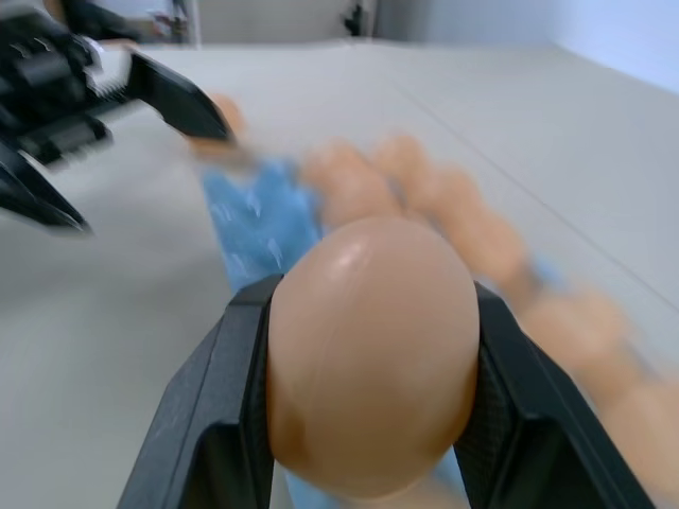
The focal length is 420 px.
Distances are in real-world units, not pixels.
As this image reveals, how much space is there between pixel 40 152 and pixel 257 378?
19.4 centimetres

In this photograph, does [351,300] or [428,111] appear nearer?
[351,300]

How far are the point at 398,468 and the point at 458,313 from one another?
1.01 inches

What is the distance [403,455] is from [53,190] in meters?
0.161

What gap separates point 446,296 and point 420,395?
1.6 centimetres

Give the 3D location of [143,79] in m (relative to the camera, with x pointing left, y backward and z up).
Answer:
(0.103, -0.226, 0.095)

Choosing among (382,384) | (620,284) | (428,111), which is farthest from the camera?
(428,111)

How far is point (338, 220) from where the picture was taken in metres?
0.202

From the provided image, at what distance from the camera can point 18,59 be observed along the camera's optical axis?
0.595 feet

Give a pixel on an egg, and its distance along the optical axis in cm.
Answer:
(370,351), 6.1 cm

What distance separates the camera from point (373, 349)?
6.1cm

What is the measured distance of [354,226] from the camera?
7.4 centimetres

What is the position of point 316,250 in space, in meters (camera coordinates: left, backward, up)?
(0.003, -0.074, 0.000)

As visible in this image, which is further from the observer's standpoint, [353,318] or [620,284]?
[620,284]

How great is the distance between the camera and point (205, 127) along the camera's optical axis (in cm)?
22.4

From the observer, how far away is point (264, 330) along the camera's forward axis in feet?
0.231

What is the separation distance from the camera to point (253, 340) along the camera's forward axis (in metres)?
0.066

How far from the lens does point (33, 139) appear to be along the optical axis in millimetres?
191
